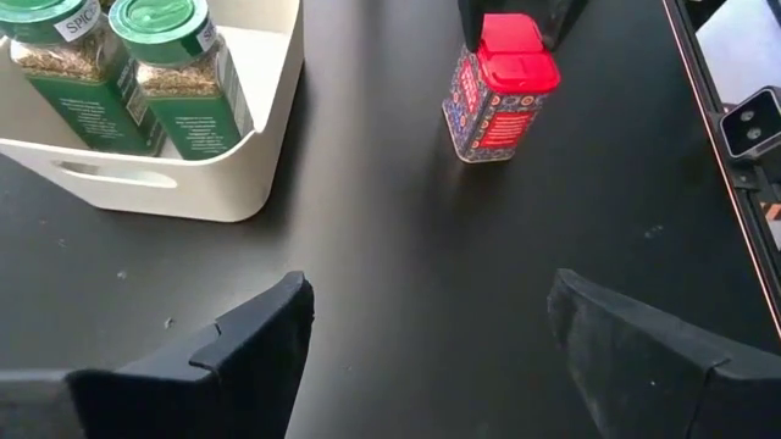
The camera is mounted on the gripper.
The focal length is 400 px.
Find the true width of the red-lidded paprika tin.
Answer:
About 6.3 cm
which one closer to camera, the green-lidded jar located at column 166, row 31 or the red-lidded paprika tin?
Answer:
The green-lidded jar
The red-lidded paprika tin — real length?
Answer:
About 9.6 cm
